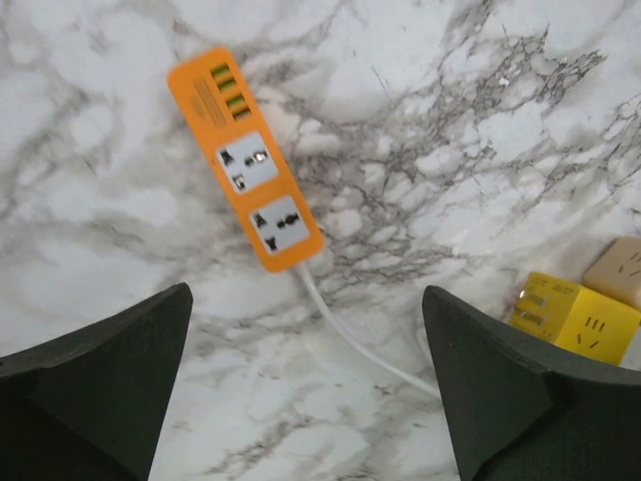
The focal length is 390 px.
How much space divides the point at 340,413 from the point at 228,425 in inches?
3.77

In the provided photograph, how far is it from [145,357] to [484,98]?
31.6 centimetres

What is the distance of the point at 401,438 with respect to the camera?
35.1 cm

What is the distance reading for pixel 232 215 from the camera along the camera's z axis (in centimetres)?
31.1

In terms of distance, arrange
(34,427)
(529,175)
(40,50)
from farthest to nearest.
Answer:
(529,175) > (40,50) > (34,427)

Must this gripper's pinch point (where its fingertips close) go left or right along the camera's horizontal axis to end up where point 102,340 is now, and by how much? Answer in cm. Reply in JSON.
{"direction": "left", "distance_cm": 4.6}

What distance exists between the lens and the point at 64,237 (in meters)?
0.30

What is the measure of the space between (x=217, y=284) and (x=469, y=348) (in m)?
0.25

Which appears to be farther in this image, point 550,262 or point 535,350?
point 550,262

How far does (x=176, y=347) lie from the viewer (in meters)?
0.13

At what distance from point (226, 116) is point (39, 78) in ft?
0.48

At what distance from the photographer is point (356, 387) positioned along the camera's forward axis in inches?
13.39

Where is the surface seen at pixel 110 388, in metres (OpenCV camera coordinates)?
(-0.052, 0.035, 0.094)

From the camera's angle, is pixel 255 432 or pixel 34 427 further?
pixel 255 432

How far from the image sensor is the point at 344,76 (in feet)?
1.01

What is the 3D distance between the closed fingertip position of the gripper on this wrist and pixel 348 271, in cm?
17.9

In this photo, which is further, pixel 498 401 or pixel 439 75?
pixel 439 75

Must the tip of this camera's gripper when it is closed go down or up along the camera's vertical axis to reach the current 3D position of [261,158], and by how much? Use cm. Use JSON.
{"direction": "up", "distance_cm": 8.0}

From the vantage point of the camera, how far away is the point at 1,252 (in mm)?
297

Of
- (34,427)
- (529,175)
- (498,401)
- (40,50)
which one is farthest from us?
(529,175)

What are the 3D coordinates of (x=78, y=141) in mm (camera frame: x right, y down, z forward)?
(-185, -78, 293)

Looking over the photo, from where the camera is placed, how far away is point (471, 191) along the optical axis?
32.9 centimetres

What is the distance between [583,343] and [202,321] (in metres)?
0.29

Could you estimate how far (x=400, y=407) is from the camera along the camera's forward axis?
1.138ft

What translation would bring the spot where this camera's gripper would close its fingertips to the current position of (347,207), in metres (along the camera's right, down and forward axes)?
(0.026, -0.049, 0.171)

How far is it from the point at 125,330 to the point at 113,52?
27.1cm

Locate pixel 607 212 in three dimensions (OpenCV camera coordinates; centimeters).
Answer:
(25.1, -2.9, 34.4)
